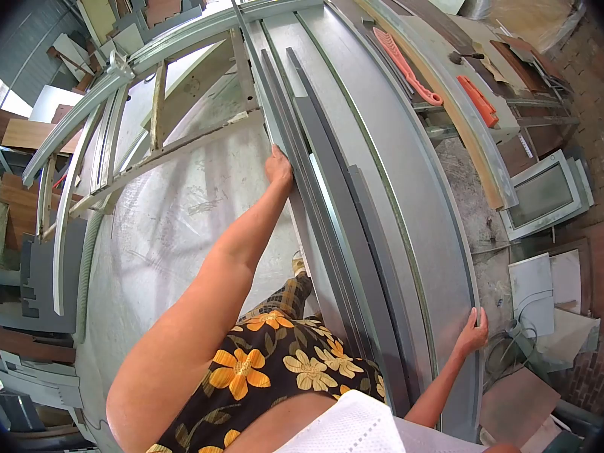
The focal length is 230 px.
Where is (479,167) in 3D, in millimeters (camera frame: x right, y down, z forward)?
(465, -155, 470)

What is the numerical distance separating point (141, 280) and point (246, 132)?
1.219 metres

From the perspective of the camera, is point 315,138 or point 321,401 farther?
point 315,138

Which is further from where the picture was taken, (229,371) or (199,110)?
(199,110)

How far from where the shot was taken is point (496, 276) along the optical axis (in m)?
1.108

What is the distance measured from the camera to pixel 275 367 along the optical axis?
0.687 ft

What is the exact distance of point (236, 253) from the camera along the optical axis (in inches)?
13.37

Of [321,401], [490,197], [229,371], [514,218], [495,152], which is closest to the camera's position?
[229,371]

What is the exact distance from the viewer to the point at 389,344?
41.4 cm

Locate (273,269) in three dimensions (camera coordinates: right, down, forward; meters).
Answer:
(-0.162, 0.241, 1.298)

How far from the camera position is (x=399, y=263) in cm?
47.6

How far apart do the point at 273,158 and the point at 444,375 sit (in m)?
0.623

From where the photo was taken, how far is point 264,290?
49.93 inches

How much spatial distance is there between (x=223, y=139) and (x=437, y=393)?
162.7 centimetres

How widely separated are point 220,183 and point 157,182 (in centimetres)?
49.2

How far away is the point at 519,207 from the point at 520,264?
43.5 centimetres

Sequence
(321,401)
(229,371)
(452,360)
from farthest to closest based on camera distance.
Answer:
(452,360)
(321,401)
(229,371)

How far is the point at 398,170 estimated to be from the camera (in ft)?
1.665

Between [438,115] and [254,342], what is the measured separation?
1065mm

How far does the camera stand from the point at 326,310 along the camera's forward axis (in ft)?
1.557

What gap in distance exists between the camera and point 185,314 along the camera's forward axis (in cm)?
20.5

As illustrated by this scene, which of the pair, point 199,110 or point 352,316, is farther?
point 199,110

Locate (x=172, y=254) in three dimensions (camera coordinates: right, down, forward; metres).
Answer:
(-0.822, 0.176, 1.310)
